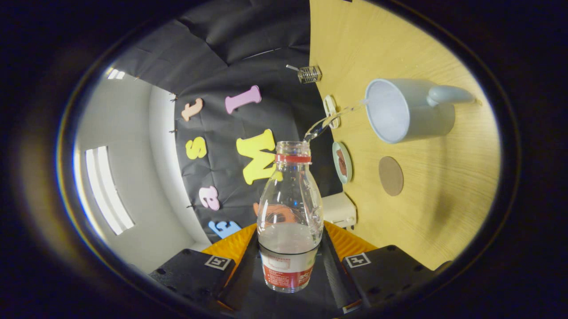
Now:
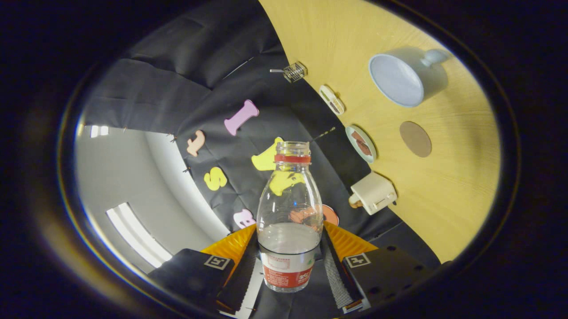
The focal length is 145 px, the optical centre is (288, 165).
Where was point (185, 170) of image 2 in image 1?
[172, 131]
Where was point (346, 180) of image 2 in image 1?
hidden
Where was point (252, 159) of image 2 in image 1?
[237, 141]
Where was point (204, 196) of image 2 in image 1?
[179, 161]
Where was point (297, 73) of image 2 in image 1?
[311, 76]
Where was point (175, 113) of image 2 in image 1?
[187, 76]
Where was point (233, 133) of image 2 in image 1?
[229, 111]
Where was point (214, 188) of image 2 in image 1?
[191, 156]
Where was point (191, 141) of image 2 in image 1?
[188, 106]
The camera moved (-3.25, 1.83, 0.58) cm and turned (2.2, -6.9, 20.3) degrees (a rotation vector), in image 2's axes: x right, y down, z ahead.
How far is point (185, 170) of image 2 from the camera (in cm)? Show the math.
In image 1: (172, 131)
Lens distortion: too large to triangulate
Depth ≈ 126.0 cm
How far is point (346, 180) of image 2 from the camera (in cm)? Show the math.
In image 1: hidden, so can't triangulate
Depth ≈ 82.0 cm
